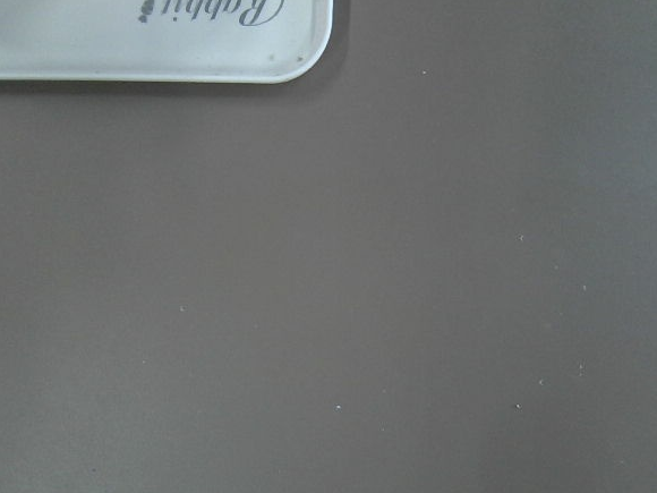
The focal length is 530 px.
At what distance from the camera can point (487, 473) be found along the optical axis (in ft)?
1.057

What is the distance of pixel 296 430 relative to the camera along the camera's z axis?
32.8cm

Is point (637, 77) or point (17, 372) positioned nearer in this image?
point (637, 77)

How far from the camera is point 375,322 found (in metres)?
0.321

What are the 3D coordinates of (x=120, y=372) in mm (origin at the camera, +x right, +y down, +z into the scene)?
(-132, 80, 333)

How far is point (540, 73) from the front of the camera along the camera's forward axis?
1.006 feet

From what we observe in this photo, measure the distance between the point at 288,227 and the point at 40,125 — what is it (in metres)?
0.168

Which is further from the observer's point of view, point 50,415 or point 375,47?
point 50,415

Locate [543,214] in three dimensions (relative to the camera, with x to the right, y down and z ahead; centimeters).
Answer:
(12.6, -1.9, 31.1)

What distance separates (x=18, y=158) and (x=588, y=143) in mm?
346

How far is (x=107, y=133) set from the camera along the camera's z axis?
325 mm

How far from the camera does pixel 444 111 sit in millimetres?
311

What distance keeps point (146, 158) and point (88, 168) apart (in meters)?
0.038

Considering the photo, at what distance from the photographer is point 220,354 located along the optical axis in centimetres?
32.8

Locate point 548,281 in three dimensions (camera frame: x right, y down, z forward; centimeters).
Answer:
(13.1, 2.1, 31.3)

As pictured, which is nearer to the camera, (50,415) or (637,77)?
(637,77)

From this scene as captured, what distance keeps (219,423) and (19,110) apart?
0.762ft

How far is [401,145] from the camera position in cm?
31.4

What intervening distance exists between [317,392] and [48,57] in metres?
0.263

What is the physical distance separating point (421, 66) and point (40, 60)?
23.1 centimetres

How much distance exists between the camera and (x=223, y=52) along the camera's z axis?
1.028 ft
